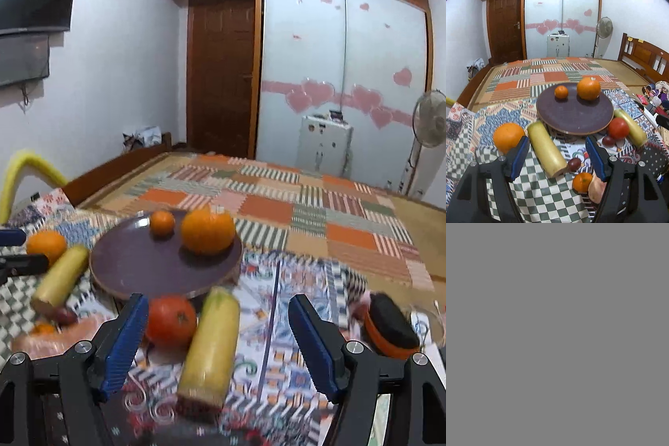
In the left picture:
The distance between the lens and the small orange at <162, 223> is 33.0 centimetres.
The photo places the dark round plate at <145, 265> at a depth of 29.0 centimetres.
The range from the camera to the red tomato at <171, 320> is 17.9 centimetres.
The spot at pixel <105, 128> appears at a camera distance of 162.9 centimetres.
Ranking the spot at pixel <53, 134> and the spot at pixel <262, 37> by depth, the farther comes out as the spot at pixel <262, 37>.
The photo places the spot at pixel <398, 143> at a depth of 160.6 centimetres.
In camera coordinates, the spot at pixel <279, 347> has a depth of 20.4 centimetres.
